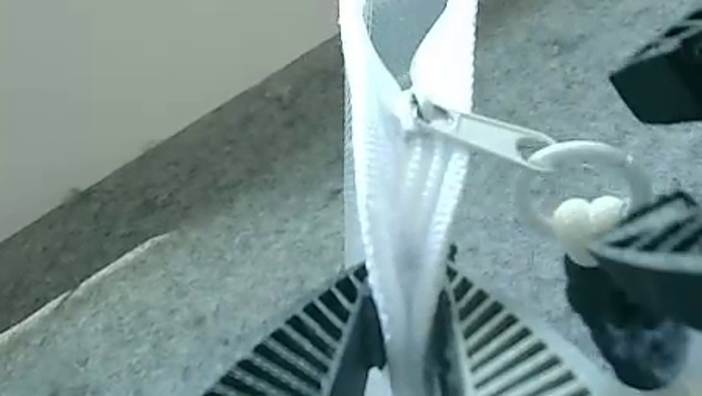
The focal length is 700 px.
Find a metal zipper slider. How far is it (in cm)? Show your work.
Location: (506, 141)
Endpoints: (409, 109), (535, 151)
Apparent span = √((535 − 409)² + (151 − 109)²) = 133 px
Physical span ≈ 2.3 cm
Distance from the camera = focal length × physical span ÷ apparent span = 700 × 2.3 ÷ 133 = 12.1 cm
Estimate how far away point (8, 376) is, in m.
0.376
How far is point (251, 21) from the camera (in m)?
0.491
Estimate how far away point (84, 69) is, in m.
0.449
